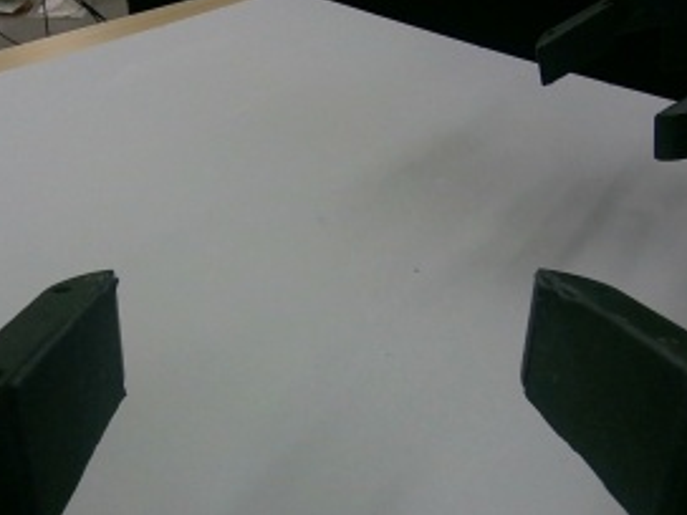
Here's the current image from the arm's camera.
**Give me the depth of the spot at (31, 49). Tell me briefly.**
Seen from the camera, the spot at (31, 49) lies at a depth of 49.6 centimetres.

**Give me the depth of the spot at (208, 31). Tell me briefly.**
Seen from the camera, the spot at (208, 31) lies at a depth of 52.6 centimetres.

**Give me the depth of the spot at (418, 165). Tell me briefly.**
Seen from the camera, the spot at (418, 165) lies at a depth of 38.3 centimetres.

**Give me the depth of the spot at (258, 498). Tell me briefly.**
Seen from the camera, the spot at (258, 498) lies at a depth of 19.2 centimetres.

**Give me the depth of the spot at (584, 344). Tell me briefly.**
Seen from the camera, the spot at (584, 344) lies at a depth of 8.7 centimetres.

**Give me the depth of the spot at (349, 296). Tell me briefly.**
Seen from the camera, the spot at (349, 296) lies at a depth of 27.6 centimetres.

